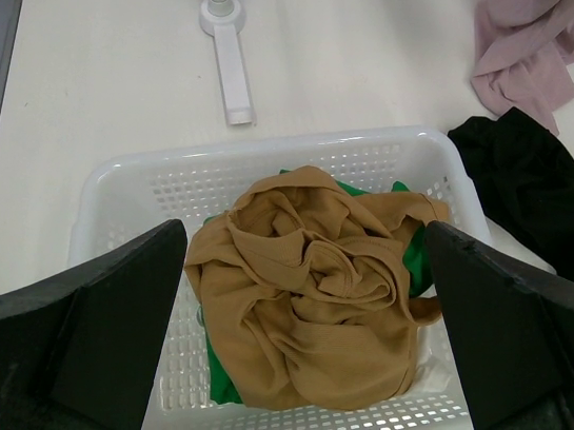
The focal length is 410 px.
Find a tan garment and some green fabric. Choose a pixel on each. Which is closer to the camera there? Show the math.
Tan garment: pixel (297, 274), depth: about 30.5 cm
Green fabric: pixel (416, 261), depth: about 37.4 cm
Compare the depths: 30.5 < 37.4
Closer: tan garment
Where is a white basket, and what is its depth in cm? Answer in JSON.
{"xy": [136, 192], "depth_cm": 39.0}
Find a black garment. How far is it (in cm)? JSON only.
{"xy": [534, 190], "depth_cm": 44.1}
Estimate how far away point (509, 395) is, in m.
0.092
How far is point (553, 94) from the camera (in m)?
0.545
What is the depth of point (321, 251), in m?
0.323
